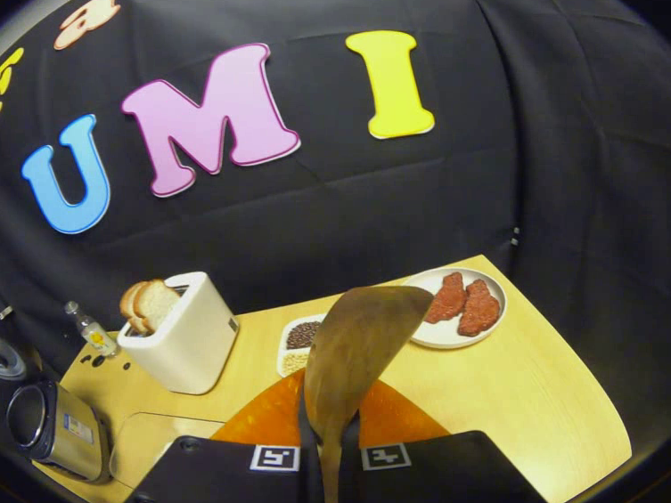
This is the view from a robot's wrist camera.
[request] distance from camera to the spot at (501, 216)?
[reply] about 74.3 cm
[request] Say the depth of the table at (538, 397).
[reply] about 25.7 cm
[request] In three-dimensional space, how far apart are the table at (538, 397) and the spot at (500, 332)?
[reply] about 15.2 cm
